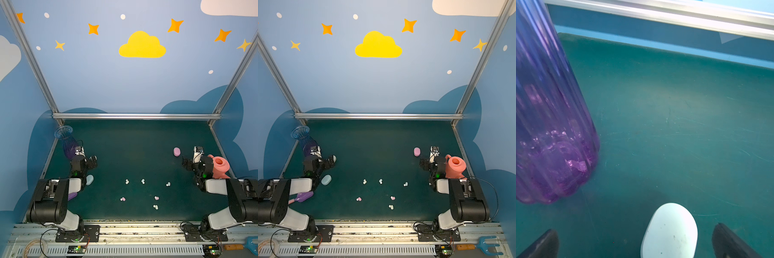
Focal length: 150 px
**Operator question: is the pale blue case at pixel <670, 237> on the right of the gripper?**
Yes.

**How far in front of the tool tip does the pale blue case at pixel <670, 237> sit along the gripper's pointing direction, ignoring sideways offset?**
1.8 centimeters.

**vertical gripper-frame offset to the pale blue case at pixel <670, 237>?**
3.3 centimeters down.

